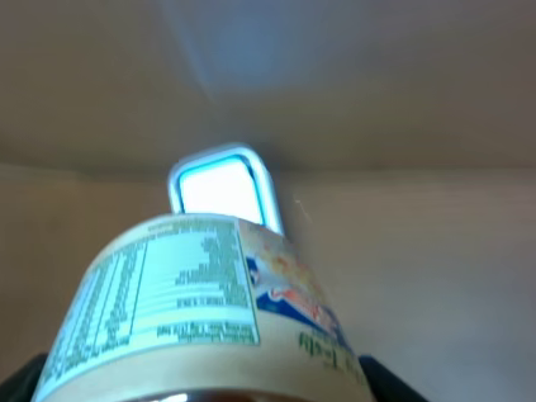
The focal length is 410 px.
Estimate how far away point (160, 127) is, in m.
0.435
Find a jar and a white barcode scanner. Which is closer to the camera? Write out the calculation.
Jar: pixel (193, 316), depth ≈ 7.2 cm
White barcode scanner: pixel (219, 190), depth ≈ 36.1 cm
Depths: 7.2 < 36.1
Closer: jar
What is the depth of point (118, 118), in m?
0.443
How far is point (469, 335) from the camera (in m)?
0.310
